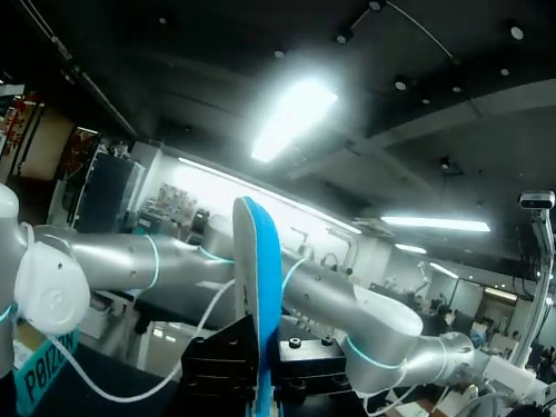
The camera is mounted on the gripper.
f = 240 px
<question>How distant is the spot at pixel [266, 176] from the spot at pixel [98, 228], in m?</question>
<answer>around 4.515 m</answer>
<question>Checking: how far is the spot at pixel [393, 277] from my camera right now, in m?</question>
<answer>around 5.754 m</answer>
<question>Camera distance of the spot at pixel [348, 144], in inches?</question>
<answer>around 131.0 in</answer>
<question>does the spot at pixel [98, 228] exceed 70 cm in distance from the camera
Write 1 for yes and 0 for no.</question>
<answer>1</answer>
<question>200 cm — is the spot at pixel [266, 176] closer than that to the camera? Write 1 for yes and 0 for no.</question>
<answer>0</answer>
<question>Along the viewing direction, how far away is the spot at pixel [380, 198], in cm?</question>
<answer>around 508.0 cm</answer>
